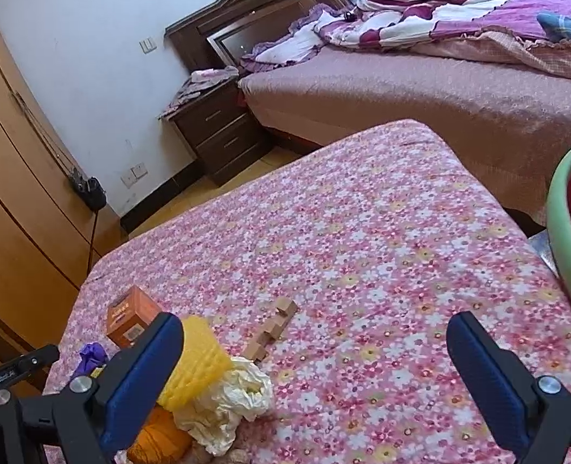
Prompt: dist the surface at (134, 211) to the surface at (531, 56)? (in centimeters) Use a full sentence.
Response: Taking depth into account, the surface at (134, 211) and the surface at (531, 56) are 222.6 cm apart.

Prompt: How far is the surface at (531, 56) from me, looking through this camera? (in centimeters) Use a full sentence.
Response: The surface at (531, 56) appears at a camera distance of 50.6 cm.

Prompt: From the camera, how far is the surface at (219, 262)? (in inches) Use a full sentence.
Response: The depth of the surface at (219, 262) is 14.1 in.

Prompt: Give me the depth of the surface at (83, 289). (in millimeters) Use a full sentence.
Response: Along the camera's viewing axis, the surface at (83, 289) is 480 mm out.

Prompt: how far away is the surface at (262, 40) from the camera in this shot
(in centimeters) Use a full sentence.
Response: The camera is separated from the surface at (262, 40) by 189.7 cm.

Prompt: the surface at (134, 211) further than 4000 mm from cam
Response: No

